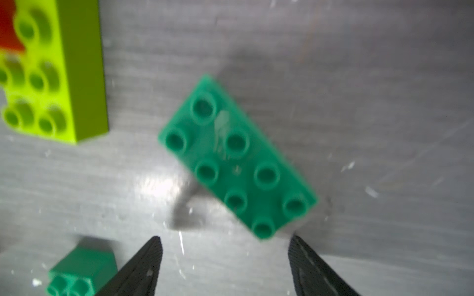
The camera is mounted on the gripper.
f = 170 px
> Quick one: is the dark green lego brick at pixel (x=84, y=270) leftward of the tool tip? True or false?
true
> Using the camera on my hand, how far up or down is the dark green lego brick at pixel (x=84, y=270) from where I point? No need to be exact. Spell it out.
down: three centimetres
